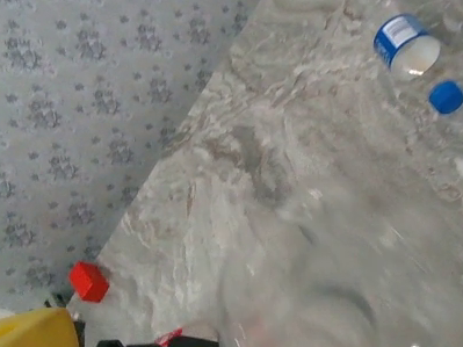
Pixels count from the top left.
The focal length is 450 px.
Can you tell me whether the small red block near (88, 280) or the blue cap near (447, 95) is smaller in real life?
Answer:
The blue cap.
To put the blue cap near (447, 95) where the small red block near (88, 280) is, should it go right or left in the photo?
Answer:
Left.
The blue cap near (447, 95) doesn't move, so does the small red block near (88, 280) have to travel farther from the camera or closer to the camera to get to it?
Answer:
Closer.
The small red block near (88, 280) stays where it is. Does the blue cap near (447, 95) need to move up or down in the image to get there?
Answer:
Down.
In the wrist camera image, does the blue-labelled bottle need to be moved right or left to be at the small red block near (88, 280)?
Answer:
Left.
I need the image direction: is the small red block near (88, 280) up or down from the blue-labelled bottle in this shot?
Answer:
Down.
